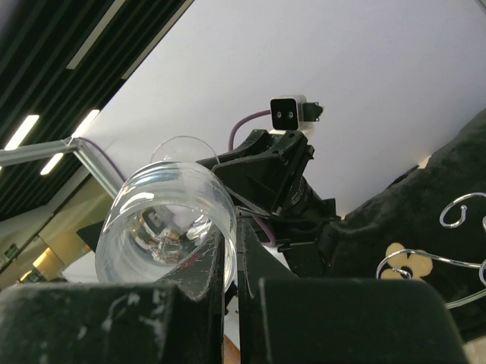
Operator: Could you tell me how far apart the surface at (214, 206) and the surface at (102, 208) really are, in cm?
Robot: 437.4cm
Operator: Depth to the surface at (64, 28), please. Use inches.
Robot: 79.1in
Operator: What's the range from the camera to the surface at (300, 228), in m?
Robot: 0.412m
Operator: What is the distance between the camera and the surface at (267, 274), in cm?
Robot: 8.1cm
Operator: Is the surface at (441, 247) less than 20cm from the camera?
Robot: No
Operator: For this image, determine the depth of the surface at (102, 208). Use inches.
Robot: 160.2in
